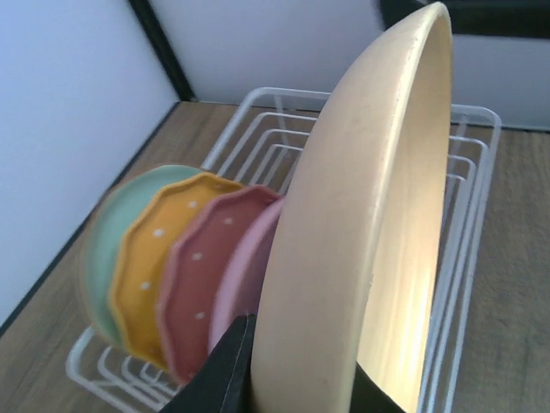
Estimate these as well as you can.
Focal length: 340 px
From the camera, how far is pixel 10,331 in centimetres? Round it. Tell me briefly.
The z-distance from the camera to pixel 10,331 is 48 cm.
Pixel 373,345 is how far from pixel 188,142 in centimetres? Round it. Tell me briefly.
The estimated distance from pixel 373,345 to pixel 188,142 is 55 cm.
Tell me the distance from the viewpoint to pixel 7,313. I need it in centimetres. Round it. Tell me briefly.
In this image, the depth of pixel 7,313 is roughly 52 cm.
